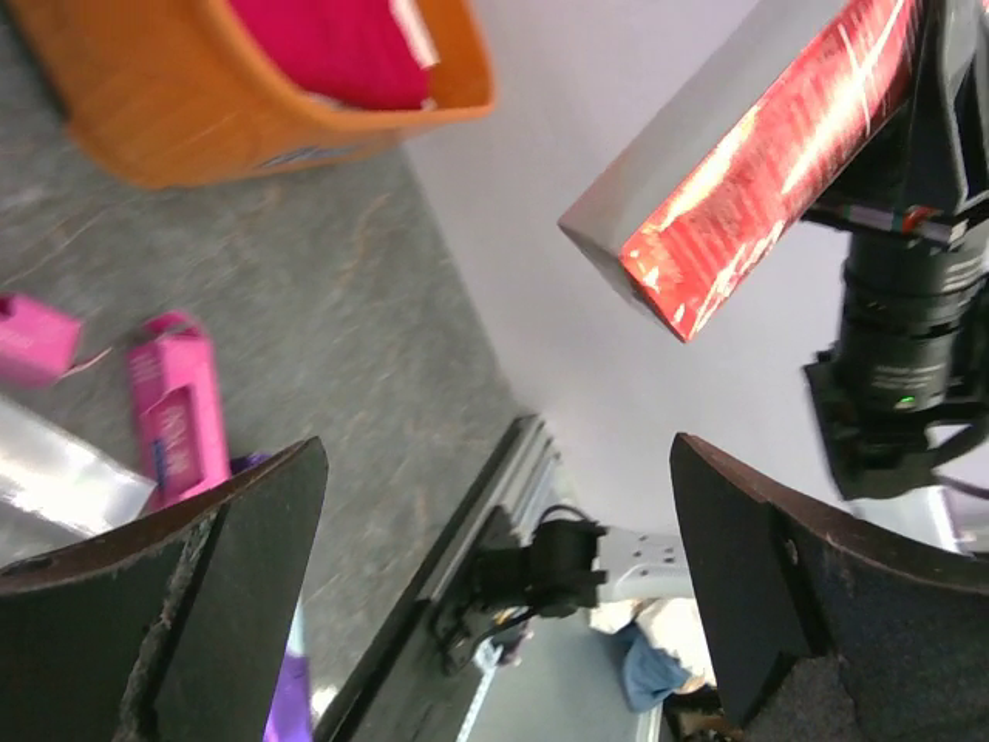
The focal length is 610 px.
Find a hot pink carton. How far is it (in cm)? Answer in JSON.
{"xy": [173, 370], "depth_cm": 37.0}
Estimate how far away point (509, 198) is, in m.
0.787
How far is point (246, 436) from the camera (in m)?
0.452
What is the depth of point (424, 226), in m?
0.760
